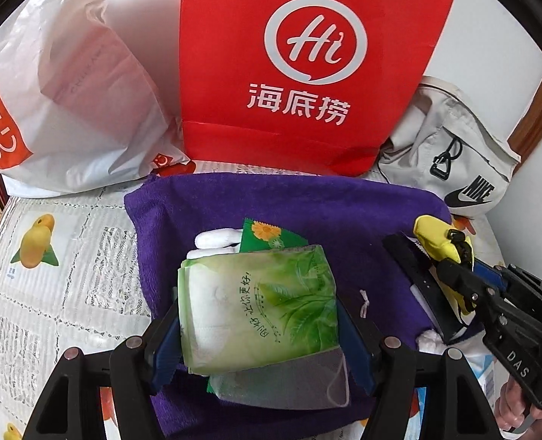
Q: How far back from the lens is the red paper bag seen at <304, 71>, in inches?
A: around 6.7 in
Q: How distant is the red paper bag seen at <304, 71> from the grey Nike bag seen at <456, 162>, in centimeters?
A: around 23.9 cm
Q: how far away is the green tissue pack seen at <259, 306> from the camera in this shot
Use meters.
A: around 0.097 m
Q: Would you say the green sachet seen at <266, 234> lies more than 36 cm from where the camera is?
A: no
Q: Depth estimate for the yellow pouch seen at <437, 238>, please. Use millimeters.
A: around 142 mm
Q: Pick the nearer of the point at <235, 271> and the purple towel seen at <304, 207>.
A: the point at <235, 271>
